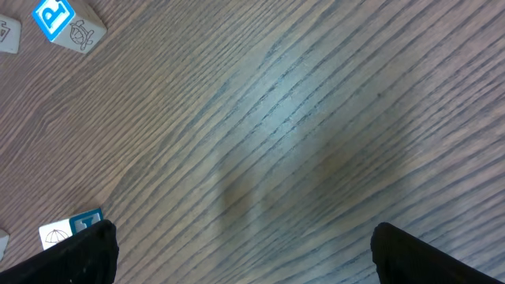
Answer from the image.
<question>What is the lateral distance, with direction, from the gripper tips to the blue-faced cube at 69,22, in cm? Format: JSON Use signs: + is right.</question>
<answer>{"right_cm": -13.6}</answer>
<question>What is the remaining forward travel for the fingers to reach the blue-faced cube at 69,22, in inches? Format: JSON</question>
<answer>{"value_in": 5.3}</answer>
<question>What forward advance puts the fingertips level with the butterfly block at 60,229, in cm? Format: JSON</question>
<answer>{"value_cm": 7.4}</answer>
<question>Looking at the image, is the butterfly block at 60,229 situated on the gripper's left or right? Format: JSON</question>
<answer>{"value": "left"}</answer>
